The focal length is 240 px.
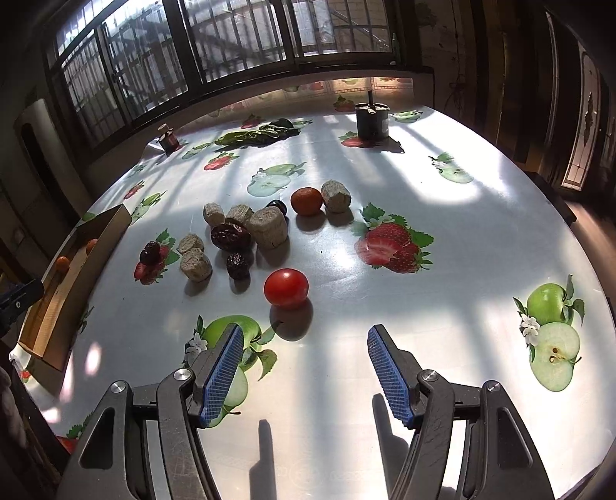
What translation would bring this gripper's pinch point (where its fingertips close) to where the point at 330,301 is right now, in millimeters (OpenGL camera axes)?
(18, 10, -42)

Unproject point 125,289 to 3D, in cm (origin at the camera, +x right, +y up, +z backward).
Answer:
(-21.5, -2.8, -22.4)

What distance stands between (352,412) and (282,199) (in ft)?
0.76

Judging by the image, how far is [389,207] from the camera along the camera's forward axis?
0.23 metres

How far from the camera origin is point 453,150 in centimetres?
27.7

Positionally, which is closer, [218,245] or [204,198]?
[218,245]

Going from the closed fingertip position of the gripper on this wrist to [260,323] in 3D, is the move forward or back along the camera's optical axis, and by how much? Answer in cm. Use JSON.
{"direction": "forward", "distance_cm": 4.0}

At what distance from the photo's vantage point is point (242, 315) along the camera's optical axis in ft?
0.58

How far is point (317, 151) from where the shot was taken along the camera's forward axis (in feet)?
1.14

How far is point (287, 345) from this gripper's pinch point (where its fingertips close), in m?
0.03

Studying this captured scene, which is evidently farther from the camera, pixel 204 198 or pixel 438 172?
pixel 204 198

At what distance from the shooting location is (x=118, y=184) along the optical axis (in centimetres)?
50.4

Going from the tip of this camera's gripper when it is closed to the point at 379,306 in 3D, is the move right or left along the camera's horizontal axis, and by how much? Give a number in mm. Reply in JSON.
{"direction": "right", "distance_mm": 52}

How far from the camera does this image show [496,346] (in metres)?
0.12

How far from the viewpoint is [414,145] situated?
1.061 ft

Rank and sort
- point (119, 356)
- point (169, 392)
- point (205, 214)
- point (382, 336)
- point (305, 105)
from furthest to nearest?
point (305, 105) > point (205, 214) > point (119, 356) > point (382, 336) > point (169, 392)

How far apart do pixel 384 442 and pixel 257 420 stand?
3.08 inches

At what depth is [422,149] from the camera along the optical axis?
0.31m

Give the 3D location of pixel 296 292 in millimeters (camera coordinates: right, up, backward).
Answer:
(-5, -18, -158)

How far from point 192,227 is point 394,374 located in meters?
0.28

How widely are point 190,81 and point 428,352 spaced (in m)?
1.69

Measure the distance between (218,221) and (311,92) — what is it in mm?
516

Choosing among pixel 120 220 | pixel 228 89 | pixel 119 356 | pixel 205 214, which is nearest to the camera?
pixel 119 356

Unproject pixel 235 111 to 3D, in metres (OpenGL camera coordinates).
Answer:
(-0.207, 0.467, -0.582)

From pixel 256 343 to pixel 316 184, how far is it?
0.668 ft

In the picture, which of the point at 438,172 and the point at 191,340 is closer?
the point at 191,340

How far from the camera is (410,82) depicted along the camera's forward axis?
44.0 centimetres
